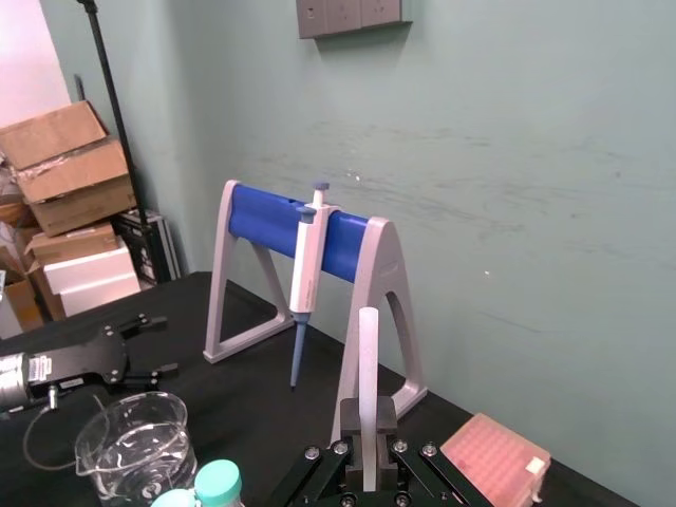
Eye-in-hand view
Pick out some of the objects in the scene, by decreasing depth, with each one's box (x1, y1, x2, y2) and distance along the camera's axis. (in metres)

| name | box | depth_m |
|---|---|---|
| cardboard box | [0, 246, 43, 332] | 1.952 |
| cardboard box | [27, 261, 65, 321] | 1.757 |
| white box | [60, 270, 140, 317] | 1.665 |
| cardboard box | [24, 223, 117, 266] | 1.657 |
| white box | [44, 239, 135, 294] | 1.612 |
| cardboard box | [0, 101, 107, 170] | 1.531 |
| pipette | [289, 182, 339, 390] | 0.438 |
| blue pipette stand | [204, 181, 428, 442] | 0.412 |
| glass beaker | [75, 392, 196, 507] | 0.400 |
| pink pipette tip box | [440, 414, 550, 507] | 0.399 |

